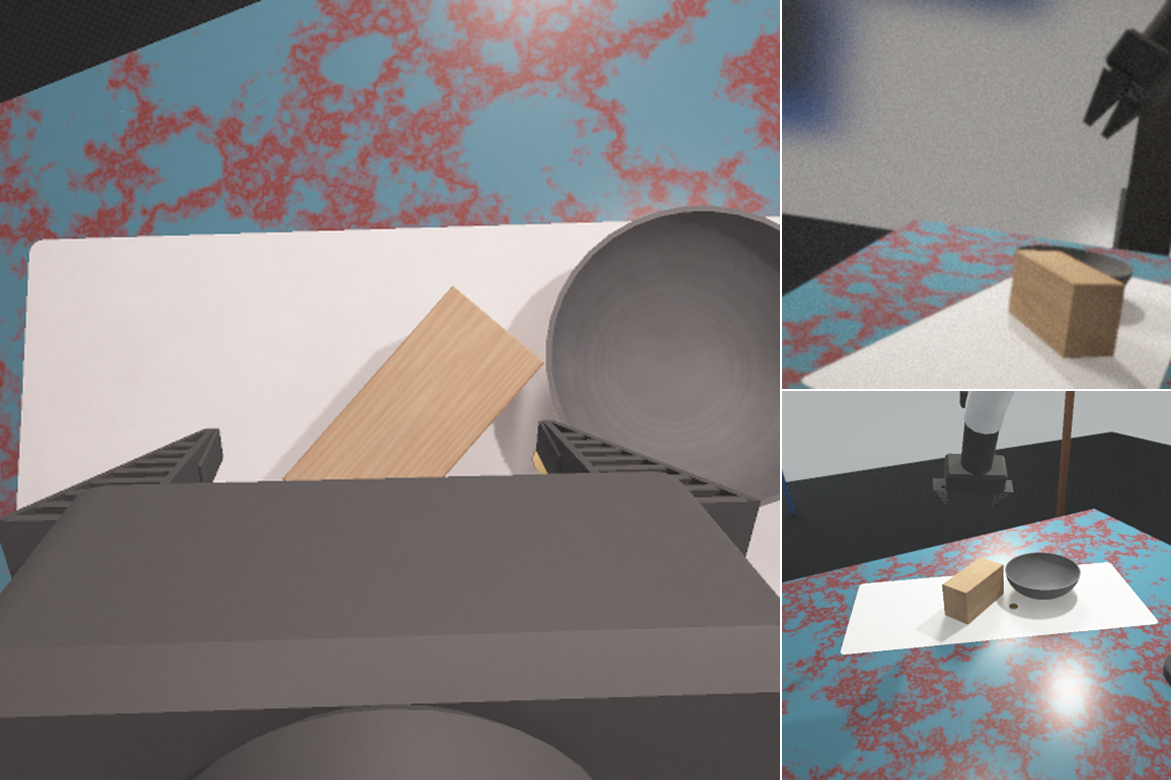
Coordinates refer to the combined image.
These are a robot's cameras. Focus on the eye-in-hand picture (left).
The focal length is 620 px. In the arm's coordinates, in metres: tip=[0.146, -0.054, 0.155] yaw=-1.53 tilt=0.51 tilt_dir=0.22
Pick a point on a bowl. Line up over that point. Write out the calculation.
Bowl: at (710, 348)
Spot straight below the gripper: (411, 441)
Gap right in the picture ≈ 0.174 m
Gap up in the picture ≈ 0.050 m
Picture right, in the arm's axes = (cos(yaw), sin(yaw)) = (cos(-1.53), sin(-1.53)) = (0.041, -0.999)
Picture up, in the arm's axes = (-sin(yaw), cos(yaw)) = (0.999, 0.041)
Move = gap right × picture right + gap up × picture up = 0.174 × (0.041, -0.999) + 0.050 × (0.999, 0.041) = (0.057, -0.172) m
Target = tip + move = (0.146, -0.054) + (0.057, -0.172) = (0.203, -0.226) m
Length of the move = √(0.057² + (-0.172)²) = 0.181 m
Lined up before moving (within 0.02 m)? 0.181 ≥ 0.02, so no
